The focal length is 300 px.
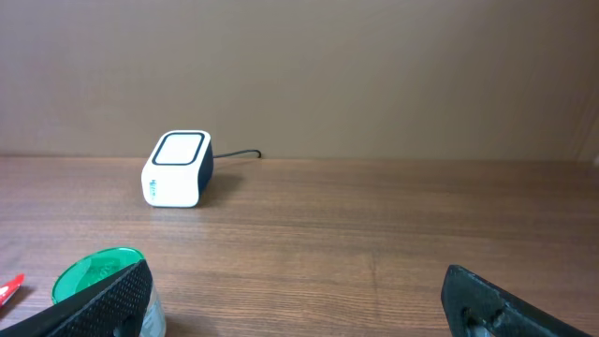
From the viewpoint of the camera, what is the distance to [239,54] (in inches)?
21.99

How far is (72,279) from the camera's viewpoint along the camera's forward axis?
23.4 cm

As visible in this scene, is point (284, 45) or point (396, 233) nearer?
point (396, 233)

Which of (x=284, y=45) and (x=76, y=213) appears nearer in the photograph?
(x=76, y=213)

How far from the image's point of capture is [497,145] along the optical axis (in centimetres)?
60.1

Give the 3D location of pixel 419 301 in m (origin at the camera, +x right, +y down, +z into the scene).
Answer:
(0.126, 0.138, 0.310)

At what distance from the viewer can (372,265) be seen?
35.8 cm

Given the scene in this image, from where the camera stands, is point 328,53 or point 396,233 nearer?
point 396,233

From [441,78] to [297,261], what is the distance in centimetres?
42.4

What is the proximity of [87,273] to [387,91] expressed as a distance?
522mm

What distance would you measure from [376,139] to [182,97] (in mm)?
396

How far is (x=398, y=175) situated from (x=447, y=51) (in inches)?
9.26

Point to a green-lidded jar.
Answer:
(94, 276)

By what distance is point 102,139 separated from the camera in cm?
65.9

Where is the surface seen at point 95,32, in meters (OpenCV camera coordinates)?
(-0.372, -0.250, 0.557)

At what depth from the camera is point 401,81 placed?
56.0 cm

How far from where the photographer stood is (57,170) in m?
0.615

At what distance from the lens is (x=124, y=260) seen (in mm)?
251
